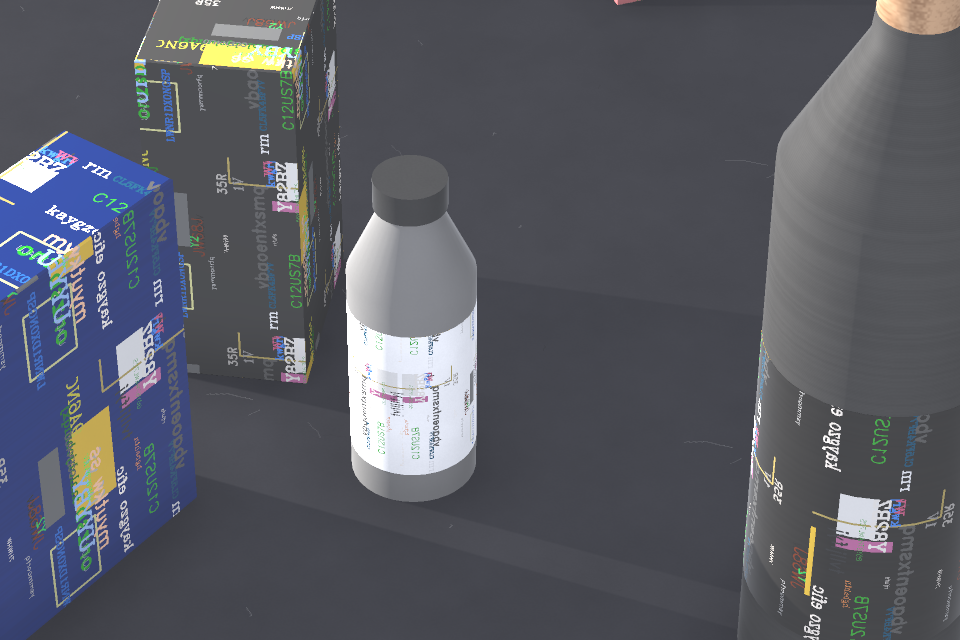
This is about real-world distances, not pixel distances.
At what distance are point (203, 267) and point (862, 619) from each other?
1.089 feet

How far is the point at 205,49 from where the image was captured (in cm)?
119.5

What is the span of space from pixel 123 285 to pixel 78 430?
60 millimetres

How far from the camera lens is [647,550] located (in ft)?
3.948

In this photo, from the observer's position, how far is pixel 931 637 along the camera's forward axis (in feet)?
3.638

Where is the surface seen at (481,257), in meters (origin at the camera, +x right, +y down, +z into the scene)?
(0.001, -0.029, 1.356)

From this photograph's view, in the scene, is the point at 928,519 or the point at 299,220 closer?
the point at 928,519

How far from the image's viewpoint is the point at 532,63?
1481mm

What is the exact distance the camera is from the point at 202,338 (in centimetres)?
127.6

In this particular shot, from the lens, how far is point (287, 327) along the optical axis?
1.266 meters

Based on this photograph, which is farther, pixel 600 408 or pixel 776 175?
pixel 600 408

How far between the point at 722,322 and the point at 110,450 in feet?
0.998

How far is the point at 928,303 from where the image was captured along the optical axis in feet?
3.280

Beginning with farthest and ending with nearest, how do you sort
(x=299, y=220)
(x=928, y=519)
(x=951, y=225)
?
(x=299, y=220) > (x=928, y=519) > (x=951, y=225)

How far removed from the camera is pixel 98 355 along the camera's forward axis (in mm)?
1128

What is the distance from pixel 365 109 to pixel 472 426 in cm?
27.6

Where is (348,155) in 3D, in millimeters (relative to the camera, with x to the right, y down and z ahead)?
(-63, -79, 1419)

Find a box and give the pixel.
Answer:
(248, 175)
